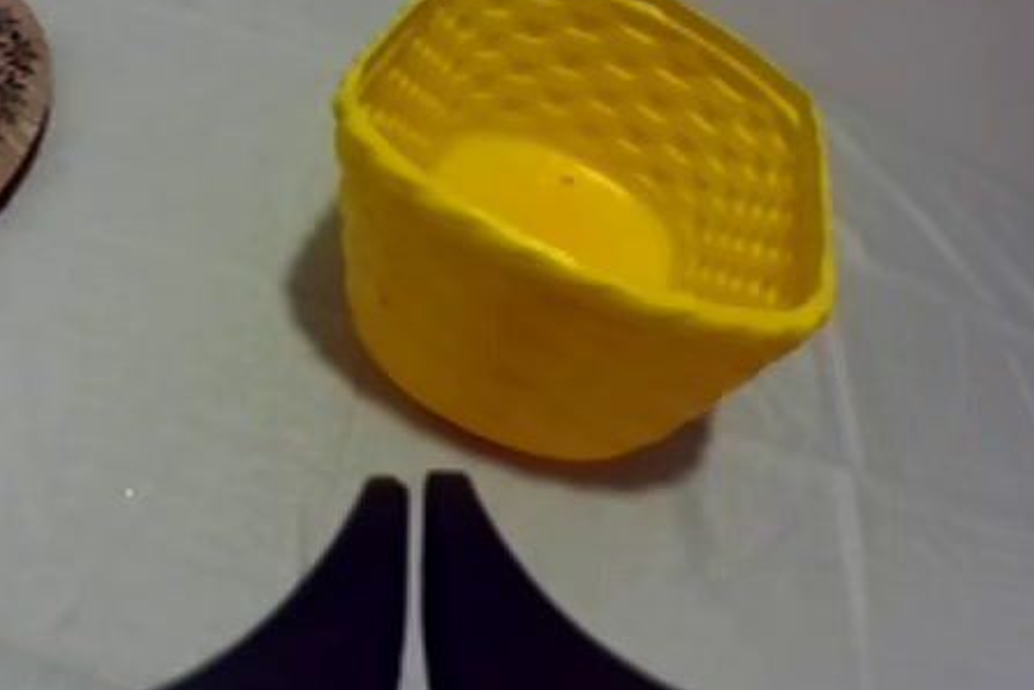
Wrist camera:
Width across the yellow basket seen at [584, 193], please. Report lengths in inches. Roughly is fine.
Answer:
7 in
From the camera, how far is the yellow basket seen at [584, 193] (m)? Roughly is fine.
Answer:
0.45 m
